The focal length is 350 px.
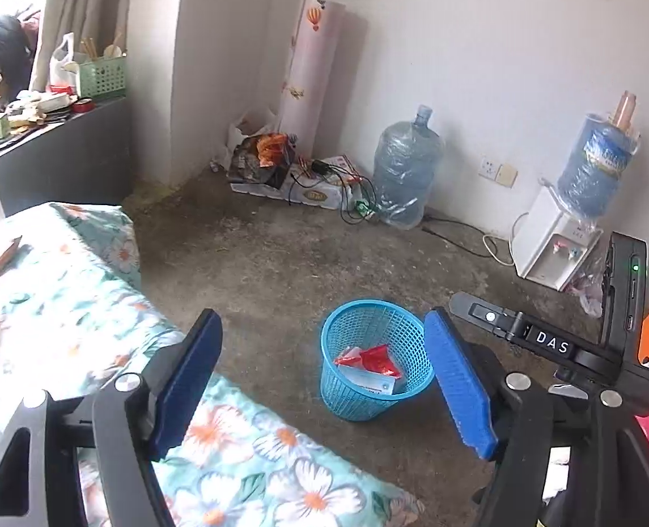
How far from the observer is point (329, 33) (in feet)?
3.67

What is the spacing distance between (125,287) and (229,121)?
4.327 feet

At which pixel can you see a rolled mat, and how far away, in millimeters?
[312,64], 1193 millimeters

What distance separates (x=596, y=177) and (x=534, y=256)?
432 millimetres

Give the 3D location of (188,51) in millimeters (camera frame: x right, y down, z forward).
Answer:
(-487, -735, 997)

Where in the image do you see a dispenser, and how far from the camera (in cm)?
[560,234], 117.7 cm

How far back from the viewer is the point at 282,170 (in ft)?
4.26

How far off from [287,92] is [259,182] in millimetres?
402

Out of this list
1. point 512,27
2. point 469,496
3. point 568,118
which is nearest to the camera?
point 469,496

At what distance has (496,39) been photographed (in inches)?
41.94

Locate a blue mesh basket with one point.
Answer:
[368,319]

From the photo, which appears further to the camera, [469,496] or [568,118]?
[568,118]

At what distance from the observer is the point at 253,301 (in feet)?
3.28

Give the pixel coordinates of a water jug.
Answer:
(405, 174)

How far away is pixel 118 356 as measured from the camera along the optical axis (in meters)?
0.27

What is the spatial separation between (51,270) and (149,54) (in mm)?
1051

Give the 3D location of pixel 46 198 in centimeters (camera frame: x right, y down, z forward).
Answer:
(-85.3, -17.1, 80.1)

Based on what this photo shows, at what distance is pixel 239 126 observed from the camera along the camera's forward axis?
1475 mm

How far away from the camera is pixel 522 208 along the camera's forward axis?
1.44 metres

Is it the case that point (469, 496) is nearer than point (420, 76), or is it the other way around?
point (469, 496)

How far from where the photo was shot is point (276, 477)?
239 mm

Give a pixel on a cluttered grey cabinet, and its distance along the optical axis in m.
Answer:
[56,148], 0.767 m
